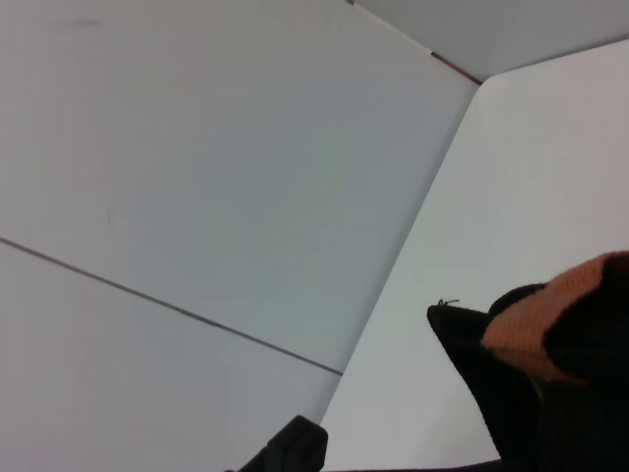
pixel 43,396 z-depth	61.8cm.
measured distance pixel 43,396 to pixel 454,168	50.9cm.
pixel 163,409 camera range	65.9cm.
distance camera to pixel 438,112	72.9cm.
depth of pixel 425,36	68.5cm.
